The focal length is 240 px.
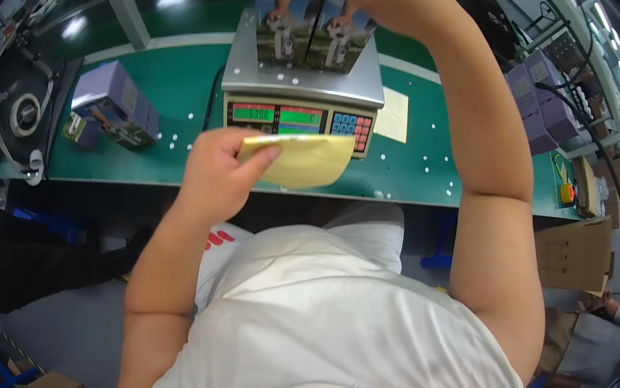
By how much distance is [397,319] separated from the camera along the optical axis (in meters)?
0.205

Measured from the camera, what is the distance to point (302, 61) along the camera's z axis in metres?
0.348

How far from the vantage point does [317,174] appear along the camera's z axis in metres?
0.301

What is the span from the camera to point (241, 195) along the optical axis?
0.744 feet

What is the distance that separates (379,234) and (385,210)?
0.276 ft

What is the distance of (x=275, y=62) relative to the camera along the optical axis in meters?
0.350

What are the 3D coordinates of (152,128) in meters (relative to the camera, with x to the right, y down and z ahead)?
(-0.289, -0.125, 0.362)

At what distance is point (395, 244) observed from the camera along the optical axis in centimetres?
59.9

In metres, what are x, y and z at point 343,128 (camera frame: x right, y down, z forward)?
(0.059, -0.116, 0.410)

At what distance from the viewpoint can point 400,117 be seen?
49.1 cm

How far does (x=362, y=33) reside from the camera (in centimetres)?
27.1

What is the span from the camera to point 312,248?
37.6cm

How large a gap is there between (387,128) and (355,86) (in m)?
0.135

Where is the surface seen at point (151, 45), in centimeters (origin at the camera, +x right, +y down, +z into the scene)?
(-38.6, -37.5, 41.1)

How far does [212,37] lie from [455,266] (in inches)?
26.09
